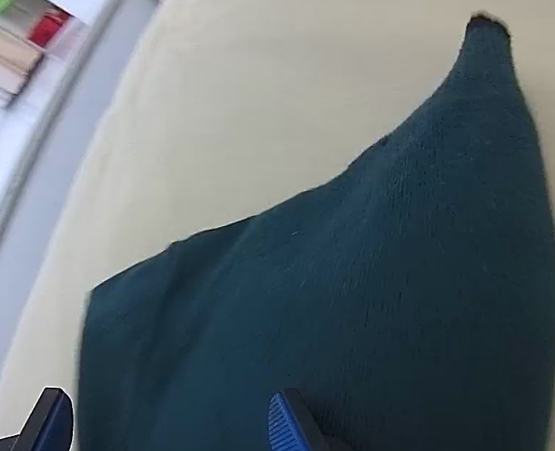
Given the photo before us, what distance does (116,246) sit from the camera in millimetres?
346

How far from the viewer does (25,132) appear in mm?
1216

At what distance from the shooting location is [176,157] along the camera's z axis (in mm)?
351

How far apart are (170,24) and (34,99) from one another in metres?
1.13

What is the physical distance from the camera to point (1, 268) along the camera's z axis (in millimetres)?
1017

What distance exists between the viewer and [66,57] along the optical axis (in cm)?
135.7

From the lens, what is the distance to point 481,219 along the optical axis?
13.4 cm

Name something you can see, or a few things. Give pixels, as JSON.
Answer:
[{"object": "garment", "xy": [361, 327]}]

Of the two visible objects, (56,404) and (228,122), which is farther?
(228,122)

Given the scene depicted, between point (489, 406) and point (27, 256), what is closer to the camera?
point (489, 406)

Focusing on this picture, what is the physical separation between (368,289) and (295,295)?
0.110ft

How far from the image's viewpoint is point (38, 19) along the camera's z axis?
5.851 ft

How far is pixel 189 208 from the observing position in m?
0.30

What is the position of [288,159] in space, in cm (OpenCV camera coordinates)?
(0.7, -3.9, 26.5)

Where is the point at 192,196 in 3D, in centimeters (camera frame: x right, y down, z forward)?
(-5.9, -2.1, 30.9)

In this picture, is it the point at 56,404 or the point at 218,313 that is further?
the point at 218,313

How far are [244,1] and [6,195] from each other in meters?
0.97

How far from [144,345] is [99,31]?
4.839 ft
